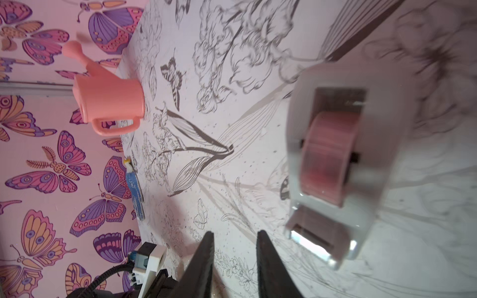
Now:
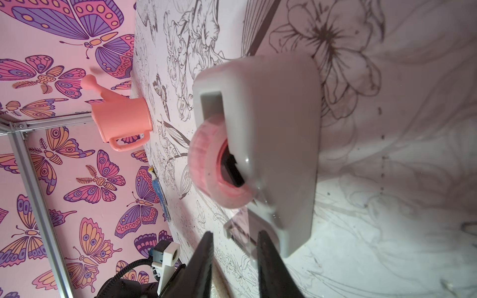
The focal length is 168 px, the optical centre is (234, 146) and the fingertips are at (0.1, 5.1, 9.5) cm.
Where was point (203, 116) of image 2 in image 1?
[312, 110]
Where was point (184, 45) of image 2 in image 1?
[229, 35]
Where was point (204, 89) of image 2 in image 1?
[327, 83]
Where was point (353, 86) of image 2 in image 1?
[461, 106]
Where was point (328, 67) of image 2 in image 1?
[434, 85]
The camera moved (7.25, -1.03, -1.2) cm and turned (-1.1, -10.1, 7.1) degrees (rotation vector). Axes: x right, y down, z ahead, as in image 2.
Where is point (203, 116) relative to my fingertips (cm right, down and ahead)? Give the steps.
Match in image 1: (312, 110)
Lens distortion: small
Corrected for the turn = (312, 110) rotated by (1.1, 10.1, -7.1) degrees = (346, 90)
Shift in x = 346 − 203 = 143 px
Pixels from centre = 346 − 234 = 112 px
Depth = (focal length × move right − pixels from centre × move ahead) ÷ shift = (168 × 7.25 − 112 × (-1.2)) ÷ 143 = (1218 − (-134.4)) ÷ 143 = 1352.4 ÷ 143 = 9.5 cm
Right of the camera = (x − centre x) × depth ÷ focal length = (203 − 234) × 9.5 ÷ 168 = -1.8 cm
Down from the camera = (y − centre y) × depth ÷ focal length = (116 − 146) × 9.5 ÷ 168 = -1.7 cm
Offset = (right, down, depth) − fingertips = (-1.8, -1.7, 9.5) − (0.1, 5.1, 9.5) = (-1.9, -6.8, 0.0) cm
Between the fingers? no
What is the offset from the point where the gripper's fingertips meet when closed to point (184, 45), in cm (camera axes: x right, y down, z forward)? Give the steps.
Match in image 1: (229, 35)
Lens distortion: small
Corrected for the turn = (229, 35) rotated by (1.1, 10.1, -7.1) degrees = (245, 30)
Shift in x = 245 − 184 = 61 px
Pixels from centre = 245 − 234 = 11 px
Depth = (focal length × move right − pixels from centre × move ahead) ÷ shift = (168 × 7.25 − 11 × (-1.2)) ÷ 61 = (1218 − (-13.2)) ÷ 61 = 1231.2 ÷ 61 = 20.2 cm
Right of the camera ≈ -6.1 cm
Down from the camera ≈ -11.3 cm
Offset = (right, down, depth) − fingertips = (-6.1, -11.3, 20.2) − (0.1, 5.1, 9.5) = (-6.2, -16.4, 10.7) cm
Between the fingers? no
